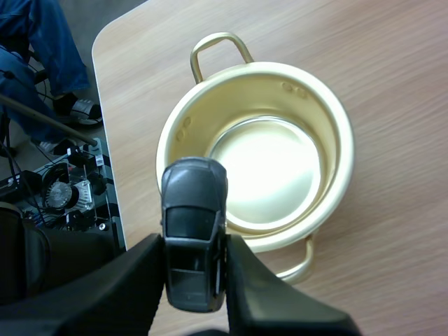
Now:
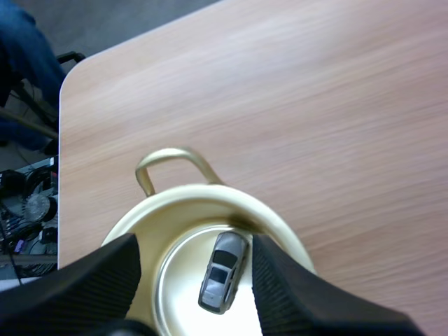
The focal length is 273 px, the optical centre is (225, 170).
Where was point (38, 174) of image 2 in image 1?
[54, 171]
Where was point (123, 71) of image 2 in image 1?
[147, 24]
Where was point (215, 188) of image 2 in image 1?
[251, 63]
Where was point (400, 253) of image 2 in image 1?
[397, 106]
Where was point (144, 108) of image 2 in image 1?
[171, 48]
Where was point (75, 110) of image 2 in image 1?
[108, 63]
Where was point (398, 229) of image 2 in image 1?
[393, 90]
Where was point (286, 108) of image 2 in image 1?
[291, 24]
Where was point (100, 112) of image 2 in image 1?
[132, 59]
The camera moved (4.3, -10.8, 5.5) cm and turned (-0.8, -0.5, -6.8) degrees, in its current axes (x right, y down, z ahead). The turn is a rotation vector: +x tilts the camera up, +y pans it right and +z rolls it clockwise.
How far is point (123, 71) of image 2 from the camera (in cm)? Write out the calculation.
Same point in image 1: (147, 24)
Lens distortion: small
Corrected for the turn = (147, 24) rotated by (0.8, 0.5, 6.8) degrees = (167, 11)
Disparity in y = 11 - 71 = -60 px
Pixels from centre = 11 - 170 = -159 px
Depth = (focal length * move down - pixels from centre * move ahead) / disparity = (273 * (-10.8) - (-159) * 5.5) / (-60) = (-2948.4 - (-874.5)) / (-60) = -2073.9 / (-60) = 34.6 cm
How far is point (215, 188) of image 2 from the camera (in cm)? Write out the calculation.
Same point in image 1: (251, 63)
Lens distortion: small
Corrected for the turn = (251, 63) rotated by (0.8, 0.5, 6.8) degrees = (266, 62)
Disparity in y = 62 - 188 = -126 px
Pixels from centre = 62 - 170 = -108 px
Depth = (focal length * move down - pixels from centre * move ahead) / disparity = (273 * (-10.8) - (-108) * 5.5) / (-126) = (-2948.4 - (-594)) / (-126) = -2354.4 / (-126) = 18.7 cm
